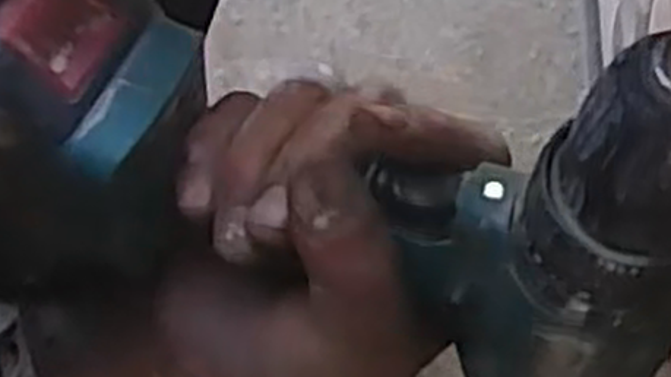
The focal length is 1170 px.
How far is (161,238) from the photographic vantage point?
36.4 centimetres

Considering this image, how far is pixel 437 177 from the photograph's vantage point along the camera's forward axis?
319 mm

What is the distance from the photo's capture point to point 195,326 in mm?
370

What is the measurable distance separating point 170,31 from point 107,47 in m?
0.021

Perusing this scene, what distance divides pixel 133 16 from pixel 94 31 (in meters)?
0.014

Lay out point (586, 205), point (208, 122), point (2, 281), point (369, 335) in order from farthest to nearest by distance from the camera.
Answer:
1. point (2, 281)
2. point (208, 122)
3. point (369, 335)
4. point (586, 205)

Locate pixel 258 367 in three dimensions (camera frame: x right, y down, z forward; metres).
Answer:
(-0.022, 0.053, 0.349)

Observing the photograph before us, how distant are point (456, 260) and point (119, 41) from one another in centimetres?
11.5

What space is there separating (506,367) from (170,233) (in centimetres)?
10.9

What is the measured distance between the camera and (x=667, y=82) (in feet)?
0.764

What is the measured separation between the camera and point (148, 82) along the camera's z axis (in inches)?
13.32

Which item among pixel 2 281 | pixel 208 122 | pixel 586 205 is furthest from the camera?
pixel 2 281

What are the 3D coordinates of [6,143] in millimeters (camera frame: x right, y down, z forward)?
(-86, -12, 319)

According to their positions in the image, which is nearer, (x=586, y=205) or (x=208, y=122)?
(x=586, y=205)

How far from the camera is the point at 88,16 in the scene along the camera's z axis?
333mm

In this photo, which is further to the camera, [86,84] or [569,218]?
[86,84]

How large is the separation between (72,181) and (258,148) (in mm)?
52

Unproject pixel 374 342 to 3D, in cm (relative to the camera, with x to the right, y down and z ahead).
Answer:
(1.1, 4.2, 31.6)

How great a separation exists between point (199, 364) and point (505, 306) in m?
0.110

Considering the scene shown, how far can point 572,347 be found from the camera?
299mm

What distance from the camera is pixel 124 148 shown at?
0.331 m

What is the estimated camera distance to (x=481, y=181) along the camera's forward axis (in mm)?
305

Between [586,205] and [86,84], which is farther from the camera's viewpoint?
[86,84]
